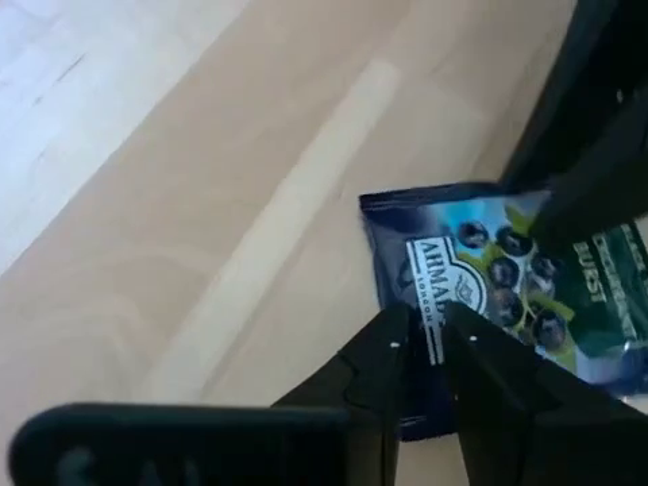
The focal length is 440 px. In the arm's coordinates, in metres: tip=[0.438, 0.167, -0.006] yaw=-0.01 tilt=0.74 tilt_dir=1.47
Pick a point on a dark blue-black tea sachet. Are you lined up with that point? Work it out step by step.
Dark blue-black tea sachet: pixel (533, 292)
Going straight down, the gripper lands at: (416, 323)
Error right in the image: about 0.029 m
Error up in the image: about 0.007 m
Image right, in the arm's axes = (cos(yaw), sin(yaw)) = (cos(-0.01), sin(-0.01)) = (1.000, -0.010)
Image up, in the arm's axes = (-sin(yaw), cos(yaw)) = (0.010, 1.000)
Move = error right * image right + error up * image up = 0.029 * (1.000, -0.010) + 0.007 * (0.010, 1.000) = (0.029, 0.007) m
New position = tip + move = (0.438, 0.167) + (0.029, 0.007) = (0.467, 0.174) m
Distance to move = sqrt(0.029^2 + 0.007^2) = 0.030 m
Lined up (within 0.02 m)? 0.030 >= 0.02, so no
